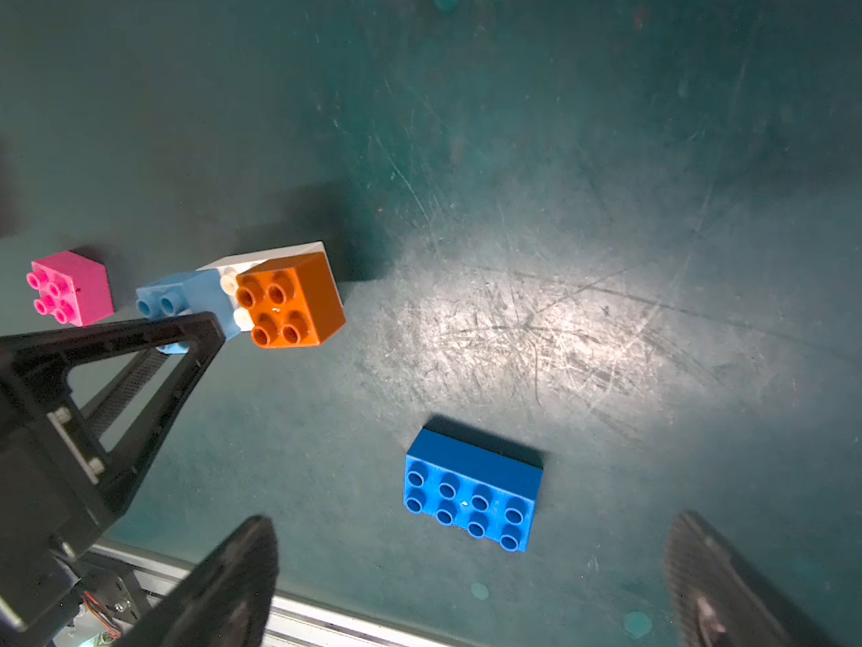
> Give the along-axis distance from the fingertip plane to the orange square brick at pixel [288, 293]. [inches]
3.7 in
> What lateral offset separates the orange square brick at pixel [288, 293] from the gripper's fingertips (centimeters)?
6.7 cm left
